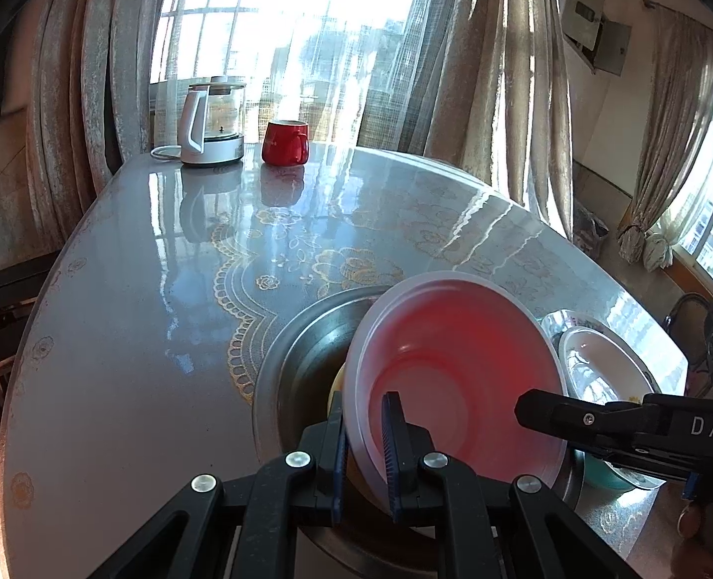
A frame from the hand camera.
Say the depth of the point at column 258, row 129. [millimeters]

949 mm

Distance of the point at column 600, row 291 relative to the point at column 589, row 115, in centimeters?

220.4 cm

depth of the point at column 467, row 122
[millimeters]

1020 mm

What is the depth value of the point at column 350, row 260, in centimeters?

31.8 cm

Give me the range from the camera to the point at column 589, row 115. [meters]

1.550 m

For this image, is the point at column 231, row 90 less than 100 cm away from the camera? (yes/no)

Yes

